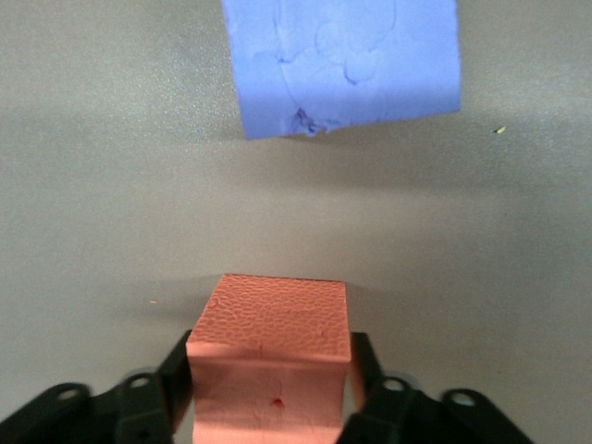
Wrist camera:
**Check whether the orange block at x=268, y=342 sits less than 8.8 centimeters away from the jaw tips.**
yes

